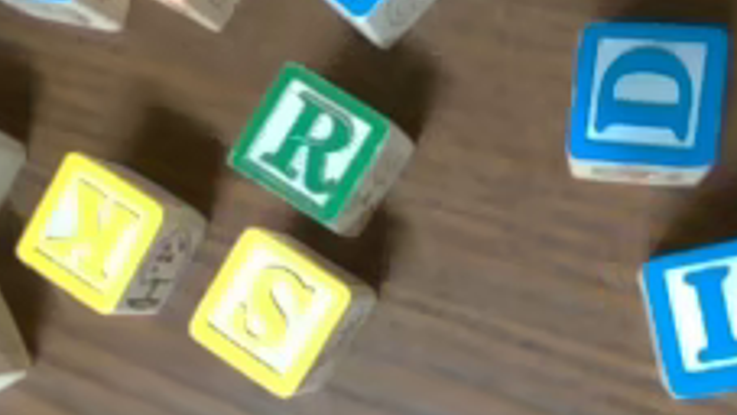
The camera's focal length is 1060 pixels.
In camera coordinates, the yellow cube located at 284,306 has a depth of 0.244 m.
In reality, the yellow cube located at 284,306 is 0.033 m wide.
